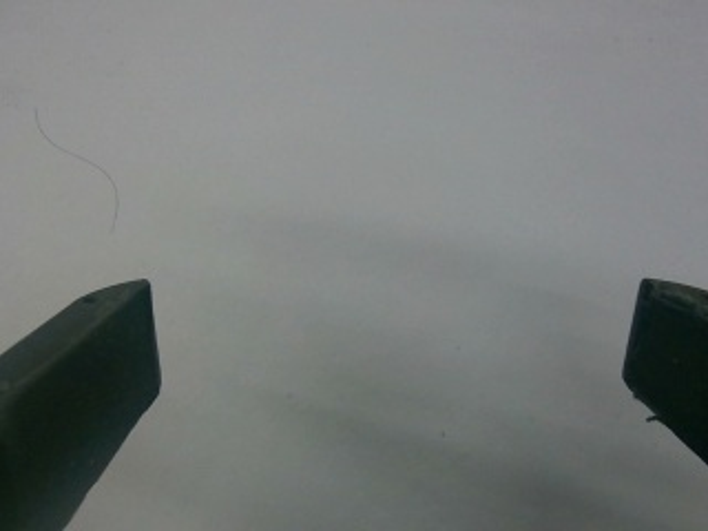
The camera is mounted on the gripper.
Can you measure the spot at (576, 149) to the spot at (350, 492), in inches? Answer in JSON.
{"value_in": 5.2}

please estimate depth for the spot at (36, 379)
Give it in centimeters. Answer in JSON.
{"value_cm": 5.9}

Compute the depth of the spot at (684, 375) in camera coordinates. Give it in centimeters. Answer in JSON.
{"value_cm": 7.9}

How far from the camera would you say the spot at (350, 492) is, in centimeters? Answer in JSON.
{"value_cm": 12.0}

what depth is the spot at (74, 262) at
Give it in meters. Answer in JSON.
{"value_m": 0.162}

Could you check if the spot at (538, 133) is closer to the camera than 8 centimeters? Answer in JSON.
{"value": false}

